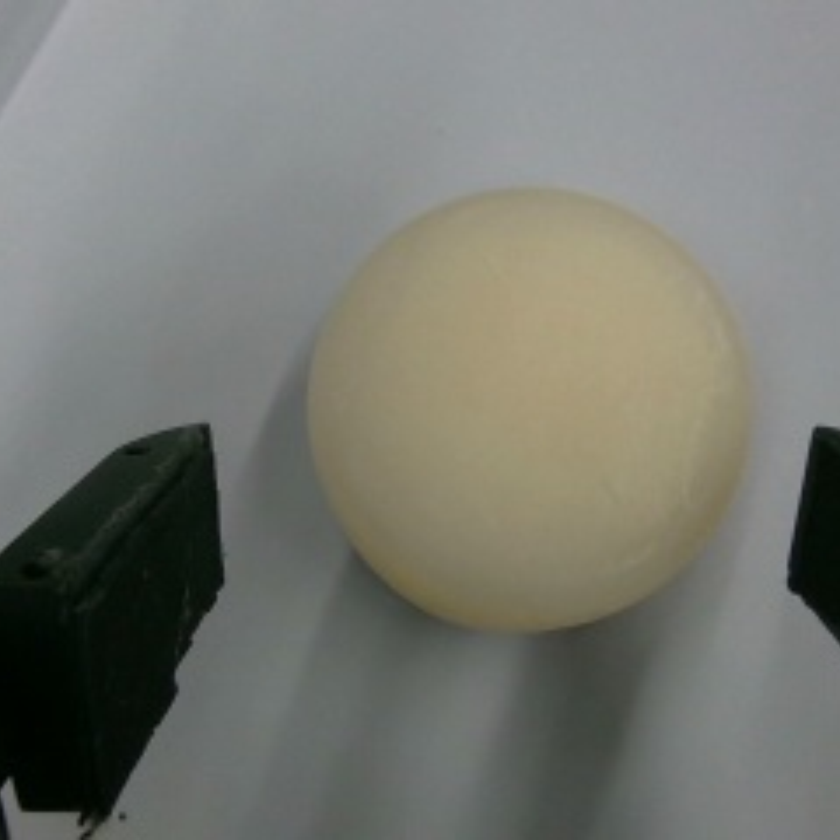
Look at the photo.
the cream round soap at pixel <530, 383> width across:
7 centimeters
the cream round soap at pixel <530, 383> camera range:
11 centimeters
